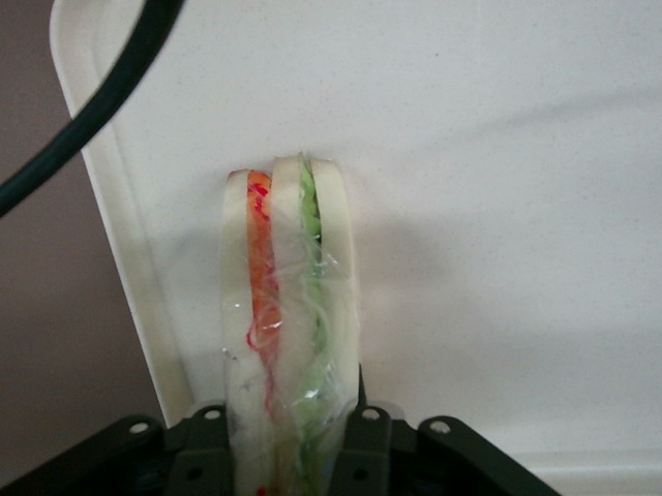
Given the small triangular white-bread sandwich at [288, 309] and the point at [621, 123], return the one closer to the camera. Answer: small triangular white-bread sandwich at [288, 309]
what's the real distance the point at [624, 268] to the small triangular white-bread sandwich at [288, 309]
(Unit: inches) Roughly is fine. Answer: 6
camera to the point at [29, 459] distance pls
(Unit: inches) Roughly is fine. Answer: 10
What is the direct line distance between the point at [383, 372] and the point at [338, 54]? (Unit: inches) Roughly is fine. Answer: 6
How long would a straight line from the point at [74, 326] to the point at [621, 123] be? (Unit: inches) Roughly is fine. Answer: 11
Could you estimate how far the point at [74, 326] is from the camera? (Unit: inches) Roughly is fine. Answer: 9
